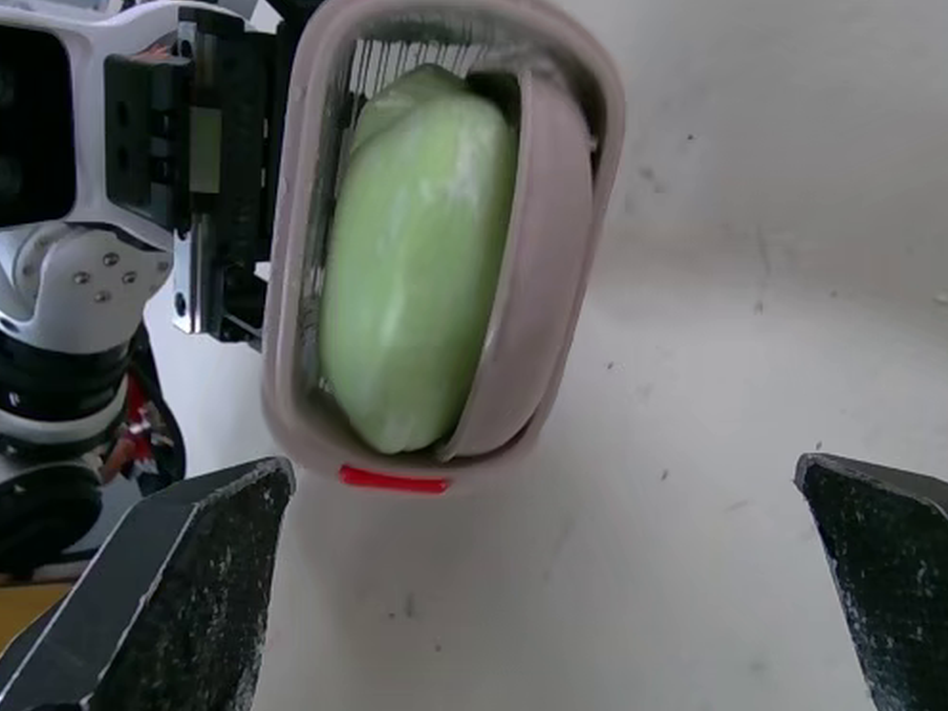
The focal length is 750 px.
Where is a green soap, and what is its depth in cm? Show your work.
Location: (423, 207)
Endpoints: (375, 449), (446, 94)
Size in pixels = √((446 - 375)² + (449 - 94)²) = 362 px
True size ≈ 4.7 cm
Distance = focal length · true size / size in pixels = 750 · 4.7 / 362 = 9.7 cm
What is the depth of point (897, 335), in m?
0.143
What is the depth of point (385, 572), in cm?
26.0
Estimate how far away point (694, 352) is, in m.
0.180
